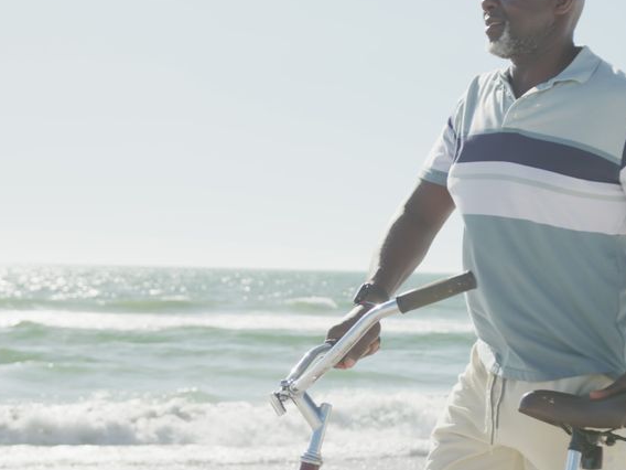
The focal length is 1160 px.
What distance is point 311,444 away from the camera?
5.68 feet

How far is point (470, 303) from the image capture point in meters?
2.06

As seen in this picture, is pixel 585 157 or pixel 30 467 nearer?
pixel 585 157

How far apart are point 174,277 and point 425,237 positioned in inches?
2769

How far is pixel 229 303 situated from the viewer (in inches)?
1176

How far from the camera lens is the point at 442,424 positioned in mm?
2082

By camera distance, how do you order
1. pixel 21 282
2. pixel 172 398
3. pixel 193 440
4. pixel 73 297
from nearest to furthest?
pixel 193 440 < pixel 172 398 < pixel 73 297 < pixel 21 282

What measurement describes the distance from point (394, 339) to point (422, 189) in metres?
18.9

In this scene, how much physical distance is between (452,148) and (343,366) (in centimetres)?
52

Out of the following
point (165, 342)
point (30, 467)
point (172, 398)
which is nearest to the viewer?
point (30, 467)

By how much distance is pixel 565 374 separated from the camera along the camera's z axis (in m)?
1.89

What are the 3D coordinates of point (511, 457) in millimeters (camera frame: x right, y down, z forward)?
(344, 384, 1996)

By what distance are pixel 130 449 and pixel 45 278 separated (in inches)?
2335

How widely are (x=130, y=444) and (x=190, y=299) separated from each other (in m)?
19.8

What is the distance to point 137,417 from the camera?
10384 mm

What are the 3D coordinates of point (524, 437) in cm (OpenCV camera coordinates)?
(35, 34, 193)

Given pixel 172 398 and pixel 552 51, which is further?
pixel 172 398

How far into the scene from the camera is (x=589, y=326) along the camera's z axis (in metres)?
1.89

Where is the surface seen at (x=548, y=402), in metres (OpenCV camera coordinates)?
(0.35, 0.25, 1.71)

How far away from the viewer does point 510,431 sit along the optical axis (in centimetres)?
194

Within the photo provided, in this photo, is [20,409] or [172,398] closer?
[20,409]

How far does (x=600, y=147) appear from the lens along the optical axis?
1.78 metres

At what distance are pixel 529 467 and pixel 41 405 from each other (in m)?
9.75
